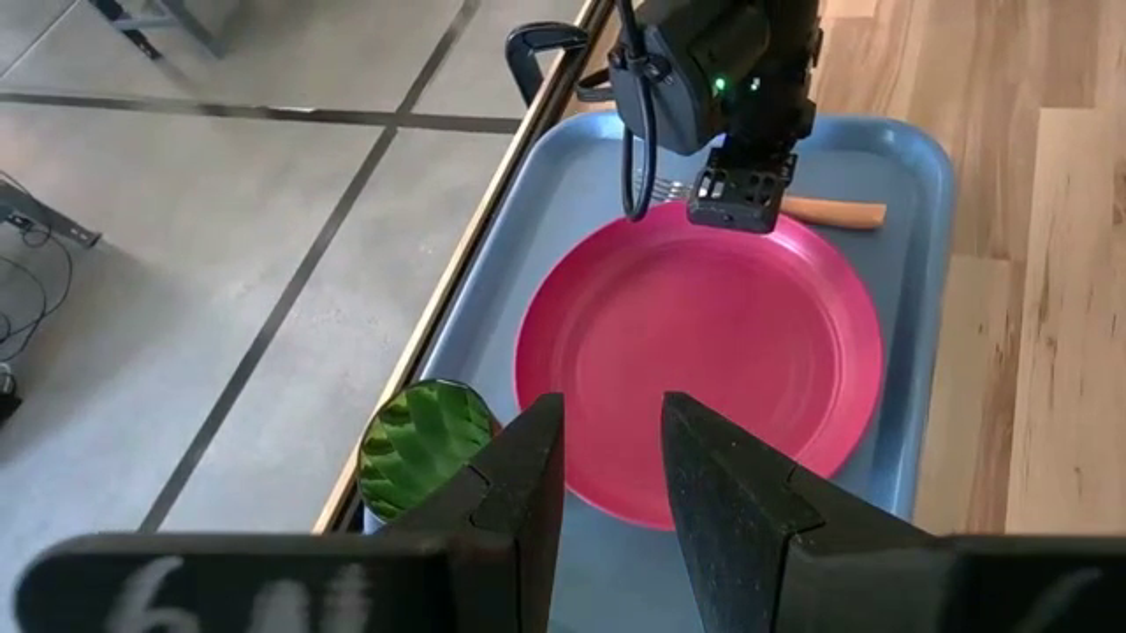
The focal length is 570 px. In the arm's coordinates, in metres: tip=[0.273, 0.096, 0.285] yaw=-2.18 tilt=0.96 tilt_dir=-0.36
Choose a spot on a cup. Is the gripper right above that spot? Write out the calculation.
Cup: at (428, 447)
Where the gripper would land: (741, 599)
Error right in the image ≈ -0.184 m
Error up in the image ≈ 0.091 m
Image right, in the arm's axes = (cos(yaw), sin(yaw)) = (cos(-2.18), sin(-2.18)) = (-0.572, -0.820)
Image up, in the arm's axes = (-sin(yaw), cos(yaw)) = (0.820, -0.572)
Move = error right · image right + error up · image up = -0.184 · (-0.572, -0.820) + 0.091 · (0.820, -0.572) = (0.180, 0.099) m
New position = tip + move = (0.273, 0.096) + (0.180, 0.099) = (0.453, 0.195) m
Distance to move = √(0.180² + 0.099²) = 0.205 m
Lined up (within 0.02 m)? 0.205 ≥ 0.02, so no
